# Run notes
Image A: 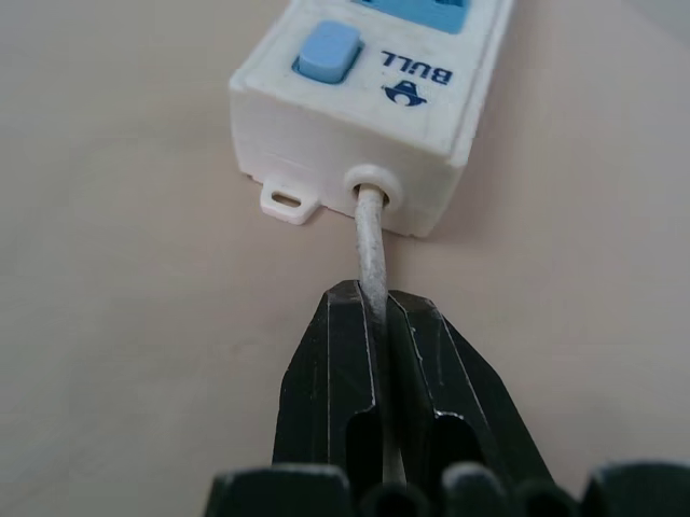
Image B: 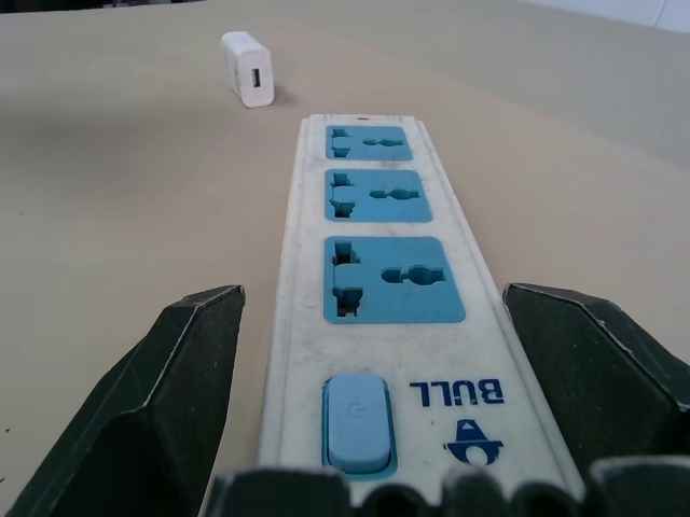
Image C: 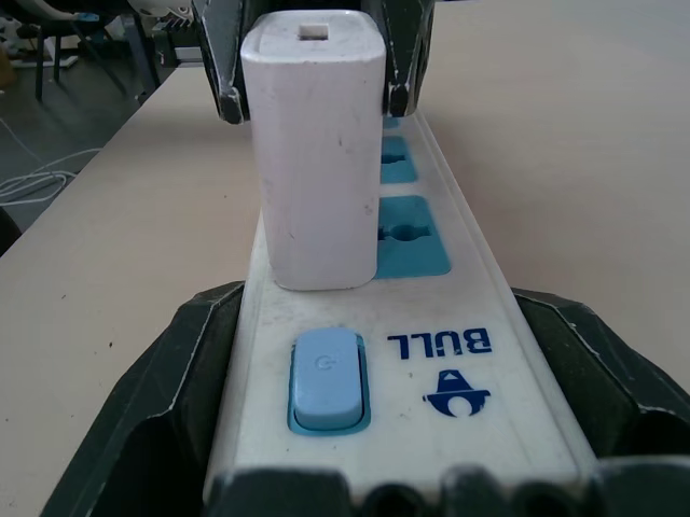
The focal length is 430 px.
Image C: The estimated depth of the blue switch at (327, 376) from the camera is 7.0 cm.
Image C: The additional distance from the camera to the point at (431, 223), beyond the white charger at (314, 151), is 3.1 cm.
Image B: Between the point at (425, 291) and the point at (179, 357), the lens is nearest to the point at (179, 357).
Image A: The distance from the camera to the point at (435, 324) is 7.4 cm.
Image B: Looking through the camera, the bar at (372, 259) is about 10.7 cm away.
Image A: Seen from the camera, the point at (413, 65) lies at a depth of 12.0 cm.
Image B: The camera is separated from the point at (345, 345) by 8.7 cm.
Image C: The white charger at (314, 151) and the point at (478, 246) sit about 4.7 cm from each other.
